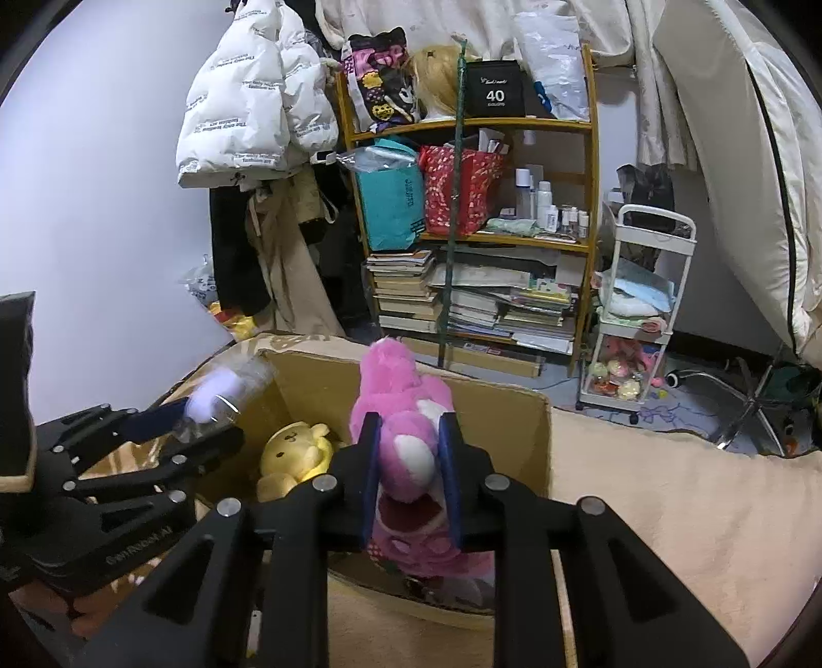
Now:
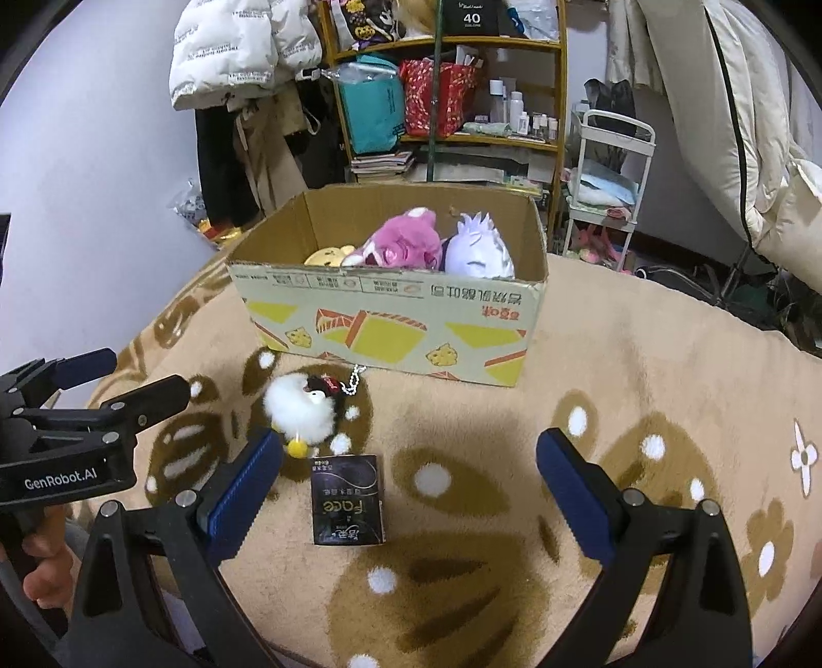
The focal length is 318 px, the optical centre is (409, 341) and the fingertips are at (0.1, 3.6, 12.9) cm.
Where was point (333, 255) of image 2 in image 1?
[296, 440]
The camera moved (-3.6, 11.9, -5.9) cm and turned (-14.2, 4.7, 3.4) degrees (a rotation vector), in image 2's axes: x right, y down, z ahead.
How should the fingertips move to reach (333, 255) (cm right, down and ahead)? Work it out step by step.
In image 1: (296, 440)
Lens distortion: too large to triangulate
Depth by eye ≈ 30.1 cm
Right of the camera ≈ -7.6 cm
Down from the camera ≈ -8.6 cm
From the fingertips = (right, down, depth) - fingertips = (-7.6, -8.6, 30.1) - (0.1, 3.6, 12.9) = (-7.7, -12.2, 17.2) cm
Between the fingers? no
